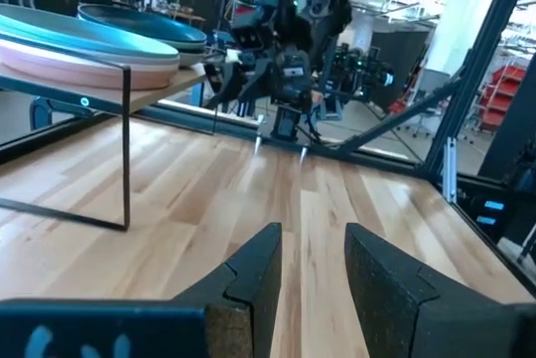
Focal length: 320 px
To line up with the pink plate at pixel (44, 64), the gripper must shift left.
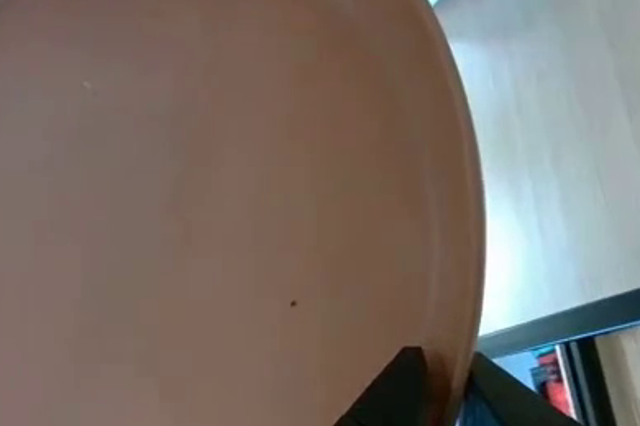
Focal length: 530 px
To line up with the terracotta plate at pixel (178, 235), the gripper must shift left.
